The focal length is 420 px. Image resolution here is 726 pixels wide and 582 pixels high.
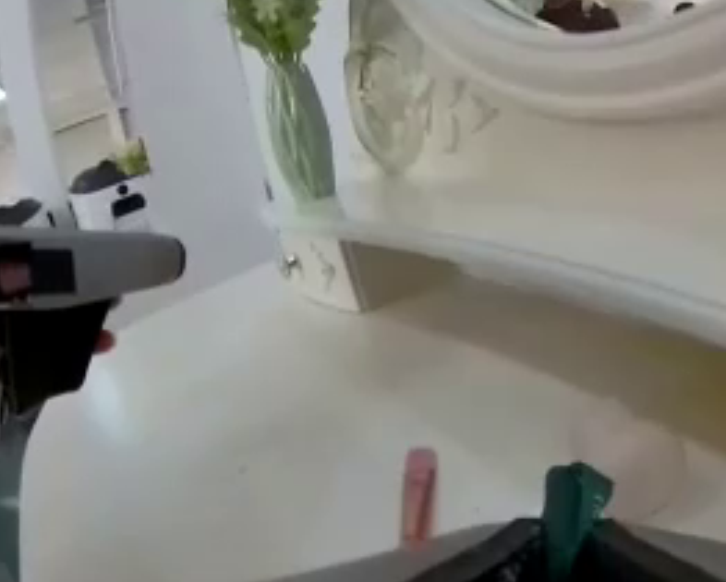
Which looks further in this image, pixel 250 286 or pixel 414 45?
pixel 250 286

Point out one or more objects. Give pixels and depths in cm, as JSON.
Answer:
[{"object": "thin dark-green makeup stick", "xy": [574, 516], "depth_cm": 8.5}]

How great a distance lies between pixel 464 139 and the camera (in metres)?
0.338

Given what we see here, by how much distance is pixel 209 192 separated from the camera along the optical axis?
40.60 inches

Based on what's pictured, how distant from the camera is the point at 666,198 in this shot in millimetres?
189

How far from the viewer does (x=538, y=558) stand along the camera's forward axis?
84 millimetres

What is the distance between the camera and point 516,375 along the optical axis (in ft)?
0.763

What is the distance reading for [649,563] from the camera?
0.059 metres

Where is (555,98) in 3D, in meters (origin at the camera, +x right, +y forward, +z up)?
(0.108, 0.227, 0.122)

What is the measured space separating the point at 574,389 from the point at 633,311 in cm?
10.1

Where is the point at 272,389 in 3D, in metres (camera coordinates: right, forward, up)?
(-0.065, 0.310, -0.067)

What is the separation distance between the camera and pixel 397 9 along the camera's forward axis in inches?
13.05

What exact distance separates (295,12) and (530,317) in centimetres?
31.9

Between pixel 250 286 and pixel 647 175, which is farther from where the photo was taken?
pixel 250 286

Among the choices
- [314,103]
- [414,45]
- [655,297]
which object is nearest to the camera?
[655,297]

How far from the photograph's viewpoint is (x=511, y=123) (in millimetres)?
284

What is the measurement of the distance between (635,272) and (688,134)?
11.8cm

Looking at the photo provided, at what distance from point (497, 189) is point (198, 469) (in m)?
0.273
